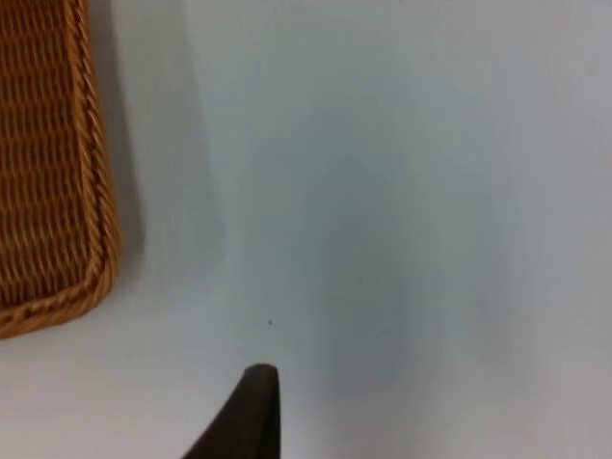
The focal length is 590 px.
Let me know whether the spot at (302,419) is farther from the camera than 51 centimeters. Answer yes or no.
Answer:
No.
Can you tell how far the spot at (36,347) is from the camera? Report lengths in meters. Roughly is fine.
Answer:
0.37 meters.
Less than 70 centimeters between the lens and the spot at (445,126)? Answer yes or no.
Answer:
Yes.
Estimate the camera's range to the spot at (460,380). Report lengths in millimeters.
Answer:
350 millimeters.
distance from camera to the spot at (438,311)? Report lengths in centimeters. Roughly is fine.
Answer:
36 centimeters.
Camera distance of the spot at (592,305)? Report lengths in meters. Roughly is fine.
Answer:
0.36 meters.
